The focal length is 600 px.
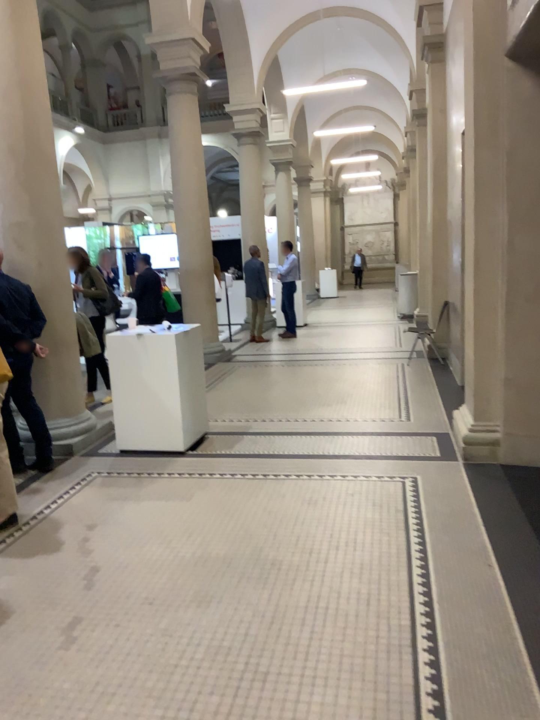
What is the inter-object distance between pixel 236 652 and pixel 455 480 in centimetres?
210

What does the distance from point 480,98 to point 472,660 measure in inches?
133

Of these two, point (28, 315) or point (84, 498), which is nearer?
point (84, 498)

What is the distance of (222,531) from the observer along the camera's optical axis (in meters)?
3.43

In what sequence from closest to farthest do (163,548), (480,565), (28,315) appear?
1. (480,565)
2. (163,548)
3. (28,315)

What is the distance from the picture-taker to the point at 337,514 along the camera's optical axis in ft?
11.7

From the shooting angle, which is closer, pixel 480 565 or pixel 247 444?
pixel 480 565

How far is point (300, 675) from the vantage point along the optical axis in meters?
2.21

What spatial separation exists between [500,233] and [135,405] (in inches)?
120

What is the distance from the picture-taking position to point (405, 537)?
3.23 metres

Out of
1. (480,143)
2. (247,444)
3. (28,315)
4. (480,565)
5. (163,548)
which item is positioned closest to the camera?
(480,565)

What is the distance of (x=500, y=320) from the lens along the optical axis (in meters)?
4.10

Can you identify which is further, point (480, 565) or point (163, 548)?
point (163, 548)

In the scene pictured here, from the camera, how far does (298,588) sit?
9.16 ft

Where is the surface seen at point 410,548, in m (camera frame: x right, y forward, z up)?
(0.72, 3.10, -0.99)

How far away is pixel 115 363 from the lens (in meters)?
4.89

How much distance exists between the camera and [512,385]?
4.11 m

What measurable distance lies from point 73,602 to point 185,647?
698 millimetres

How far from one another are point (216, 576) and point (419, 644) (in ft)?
3.39

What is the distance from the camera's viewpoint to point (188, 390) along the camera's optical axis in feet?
16.4

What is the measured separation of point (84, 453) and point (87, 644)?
8.78 ft

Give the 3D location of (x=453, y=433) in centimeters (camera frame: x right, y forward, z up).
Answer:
(145, 477, -60)

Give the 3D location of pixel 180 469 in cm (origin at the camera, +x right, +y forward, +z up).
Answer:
(-69, 453, -85)
